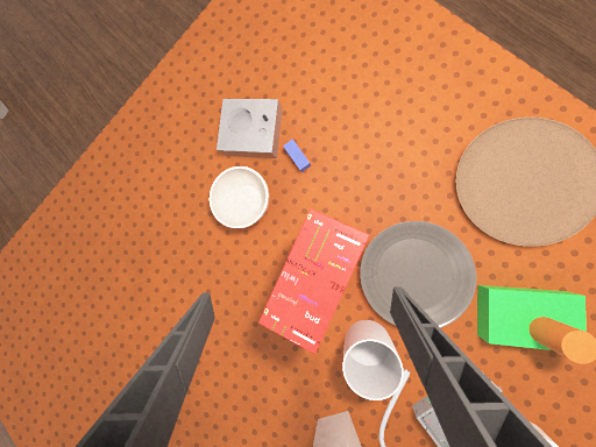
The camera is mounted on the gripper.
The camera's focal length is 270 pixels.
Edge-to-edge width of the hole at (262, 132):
1.4 centimeters
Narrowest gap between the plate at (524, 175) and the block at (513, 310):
5.7 centimeters
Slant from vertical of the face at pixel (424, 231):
63 deg
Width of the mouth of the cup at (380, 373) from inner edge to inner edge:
6.6 centimeters
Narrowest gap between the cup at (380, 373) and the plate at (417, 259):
1.3 centimeters
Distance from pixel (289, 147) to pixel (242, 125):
9.1 centimeters
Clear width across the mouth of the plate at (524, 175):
17.5 centimeters
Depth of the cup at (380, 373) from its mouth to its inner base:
8.2 centimeters
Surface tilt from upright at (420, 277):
90 deg
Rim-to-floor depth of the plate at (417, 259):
1.3 centimeters
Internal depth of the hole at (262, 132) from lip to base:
0.6 centimeters
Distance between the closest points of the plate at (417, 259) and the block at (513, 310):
0.9 centimeters
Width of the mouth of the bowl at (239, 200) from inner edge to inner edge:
9.0 centimeters
